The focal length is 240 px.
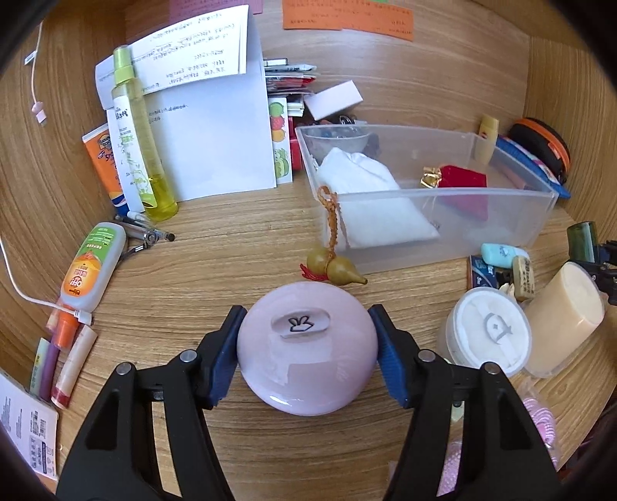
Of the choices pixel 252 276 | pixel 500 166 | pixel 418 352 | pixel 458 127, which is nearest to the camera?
pixel 418 352

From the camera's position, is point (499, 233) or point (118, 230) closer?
point (499, 233)

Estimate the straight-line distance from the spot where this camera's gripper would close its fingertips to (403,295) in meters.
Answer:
0.077

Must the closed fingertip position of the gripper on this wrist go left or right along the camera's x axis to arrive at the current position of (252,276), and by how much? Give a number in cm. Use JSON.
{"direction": "left", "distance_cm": 4.3}

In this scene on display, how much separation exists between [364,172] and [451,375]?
153 mm

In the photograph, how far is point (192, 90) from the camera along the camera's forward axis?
189 millimetres

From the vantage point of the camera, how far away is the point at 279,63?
0.236 metres

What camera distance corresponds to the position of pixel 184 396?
54 mm

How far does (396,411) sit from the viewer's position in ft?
0.336

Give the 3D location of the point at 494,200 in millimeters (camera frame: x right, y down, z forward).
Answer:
(139, -36, 134)

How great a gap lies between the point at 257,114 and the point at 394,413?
282 mm

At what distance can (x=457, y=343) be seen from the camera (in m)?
0.102

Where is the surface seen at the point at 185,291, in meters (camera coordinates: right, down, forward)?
(-0.098, 0.034, 0.170)

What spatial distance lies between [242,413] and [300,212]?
0.190 meters

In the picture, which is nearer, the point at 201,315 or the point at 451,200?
the point at 451,200

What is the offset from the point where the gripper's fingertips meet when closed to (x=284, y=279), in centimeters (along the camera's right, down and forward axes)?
(-1.8, -1.1, 4.7)

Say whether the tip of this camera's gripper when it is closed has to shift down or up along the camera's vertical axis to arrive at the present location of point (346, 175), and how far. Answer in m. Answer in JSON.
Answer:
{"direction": "up", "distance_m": 0.091}

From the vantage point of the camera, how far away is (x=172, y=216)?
250 mm

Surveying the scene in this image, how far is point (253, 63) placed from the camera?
6.84 inches

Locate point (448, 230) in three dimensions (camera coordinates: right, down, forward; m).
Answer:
(0.104, -0.014, 0.153)

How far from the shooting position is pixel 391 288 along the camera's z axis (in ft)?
0.546

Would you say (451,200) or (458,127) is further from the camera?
(458,127)

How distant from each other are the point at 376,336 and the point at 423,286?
0.094 metres

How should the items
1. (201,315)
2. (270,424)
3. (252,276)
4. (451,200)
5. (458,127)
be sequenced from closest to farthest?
1. (270,424)
2. (451,200)
3. (201,315)
4. (252,276)
5. (458,127)

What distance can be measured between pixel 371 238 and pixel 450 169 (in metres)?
0.191

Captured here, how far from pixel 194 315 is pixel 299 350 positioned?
11.1cm

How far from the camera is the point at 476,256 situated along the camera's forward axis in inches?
7.01
